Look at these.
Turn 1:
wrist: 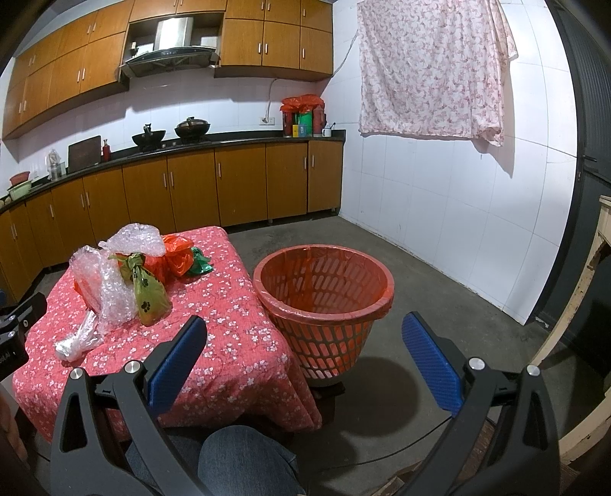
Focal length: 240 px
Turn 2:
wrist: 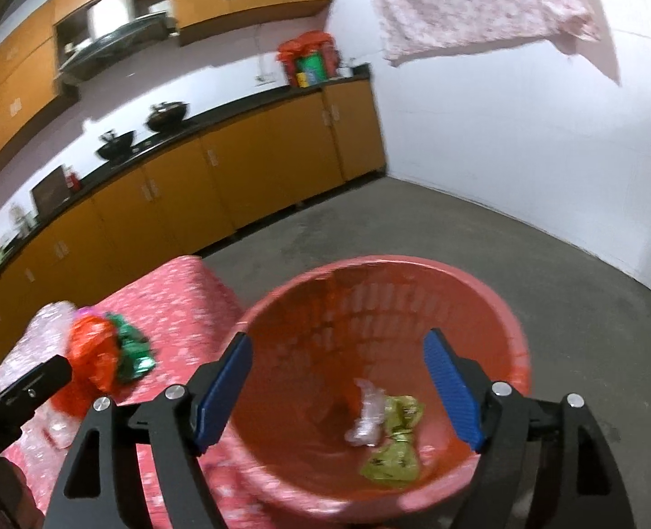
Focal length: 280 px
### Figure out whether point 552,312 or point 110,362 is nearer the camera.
Point 110,362

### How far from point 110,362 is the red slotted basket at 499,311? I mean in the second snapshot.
40.0 centimetres

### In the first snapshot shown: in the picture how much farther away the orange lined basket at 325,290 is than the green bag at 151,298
27.4 centimetres

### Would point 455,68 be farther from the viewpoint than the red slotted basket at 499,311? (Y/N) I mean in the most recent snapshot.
Y

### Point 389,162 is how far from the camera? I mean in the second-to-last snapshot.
157.3 centimetres

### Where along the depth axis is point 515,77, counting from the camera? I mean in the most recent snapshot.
72.3 centimetres

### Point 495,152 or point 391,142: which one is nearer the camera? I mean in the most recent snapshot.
Point 495,152

